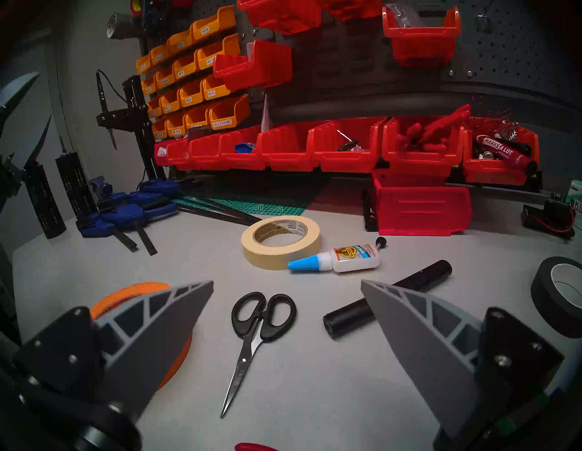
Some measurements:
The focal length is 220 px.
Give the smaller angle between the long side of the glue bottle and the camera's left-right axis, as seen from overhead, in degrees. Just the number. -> 2
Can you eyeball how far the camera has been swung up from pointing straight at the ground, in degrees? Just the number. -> 63
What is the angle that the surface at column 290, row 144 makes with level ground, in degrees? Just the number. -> 83
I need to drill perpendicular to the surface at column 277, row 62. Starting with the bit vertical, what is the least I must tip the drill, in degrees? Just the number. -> 83
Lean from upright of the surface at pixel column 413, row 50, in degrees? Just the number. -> 43
